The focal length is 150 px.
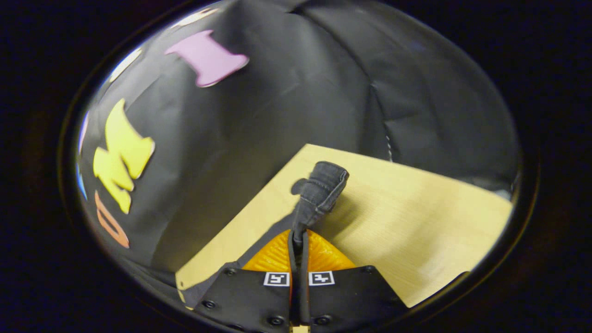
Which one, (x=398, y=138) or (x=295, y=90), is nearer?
(x=295, y=90)

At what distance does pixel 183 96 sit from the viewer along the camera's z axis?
0.274 metres

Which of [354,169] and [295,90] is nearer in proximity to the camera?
[354,169]

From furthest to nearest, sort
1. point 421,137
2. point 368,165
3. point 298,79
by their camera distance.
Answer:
point 421,137
point 298,79
point 368,165

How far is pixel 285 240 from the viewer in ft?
0.369

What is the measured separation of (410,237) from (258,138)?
450 mm

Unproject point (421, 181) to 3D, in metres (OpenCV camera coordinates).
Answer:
(0.181, 0.019, 0.158)

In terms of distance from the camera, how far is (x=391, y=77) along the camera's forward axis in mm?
403

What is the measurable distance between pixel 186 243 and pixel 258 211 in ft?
1.311

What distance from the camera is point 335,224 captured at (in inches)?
8.23

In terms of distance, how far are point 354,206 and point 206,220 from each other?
0.482 metres

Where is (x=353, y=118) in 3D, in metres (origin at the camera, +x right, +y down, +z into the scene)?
(0.211, -0.221, 0.498)

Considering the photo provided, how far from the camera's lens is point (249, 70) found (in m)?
0.335

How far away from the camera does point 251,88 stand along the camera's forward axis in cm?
36.4

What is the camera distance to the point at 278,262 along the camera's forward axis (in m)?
0.081

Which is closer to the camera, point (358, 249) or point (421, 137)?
point (358, 249)

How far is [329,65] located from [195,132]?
521 millimetres

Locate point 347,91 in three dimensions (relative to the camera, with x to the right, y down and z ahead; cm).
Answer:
(19.1, -33.8, 46.3)

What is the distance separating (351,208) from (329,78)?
499 mm

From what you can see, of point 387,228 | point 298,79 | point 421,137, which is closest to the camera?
point 387,228

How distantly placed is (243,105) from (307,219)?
39.9 centimetres

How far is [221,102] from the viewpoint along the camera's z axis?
0.339 m

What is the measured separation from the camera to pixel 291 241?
0.362 ft
